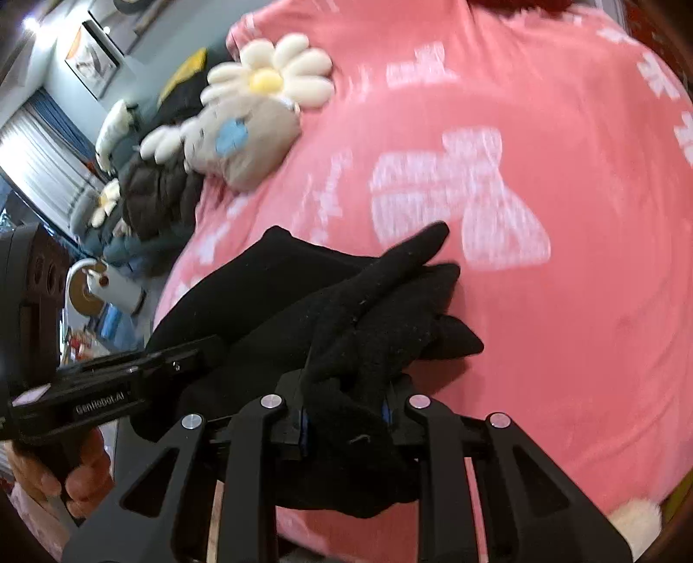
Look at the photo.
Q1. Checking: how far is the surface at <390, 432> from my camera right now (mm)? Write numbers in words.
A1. seventy-two millimetres

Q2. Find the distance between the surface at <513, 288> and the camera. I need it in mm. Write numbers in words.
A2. two hundred twenty-four millimetres

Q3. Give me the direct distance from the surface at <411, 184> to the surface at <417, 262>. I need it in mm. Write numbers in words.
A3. two hundred forty-four millimetres

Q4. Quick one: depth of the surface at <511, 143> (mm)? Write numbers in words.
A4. three hundred fourteen millimetres

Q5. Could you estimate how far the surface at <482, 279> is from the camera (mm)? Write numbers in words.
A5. two hundred forty-two millimetres

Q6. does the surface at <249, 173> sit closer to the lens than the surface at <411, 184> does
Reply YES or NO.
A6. NO

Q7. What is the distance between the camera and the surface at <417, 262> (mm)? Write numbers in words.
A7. one hundred forty-one millimetres

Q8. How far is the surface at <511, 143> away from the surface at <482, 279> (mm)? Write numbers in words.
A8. two hundred fifty-five millimetres

